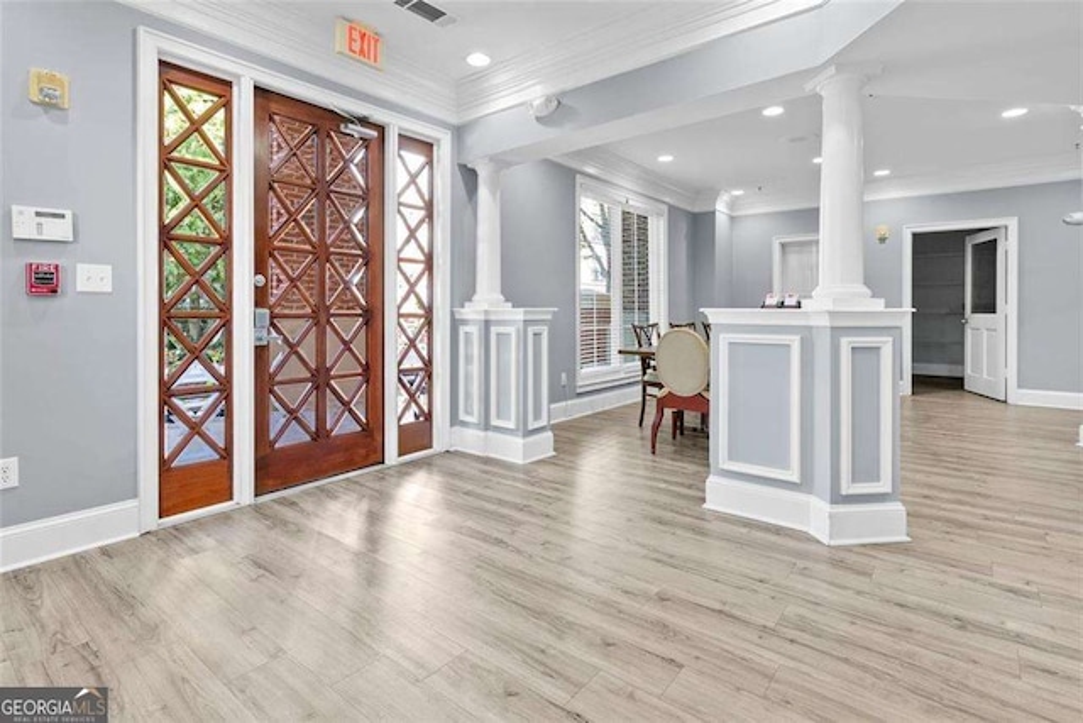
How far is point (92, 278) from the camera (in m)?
2.504
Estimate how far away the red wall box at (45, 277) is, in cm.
235.7
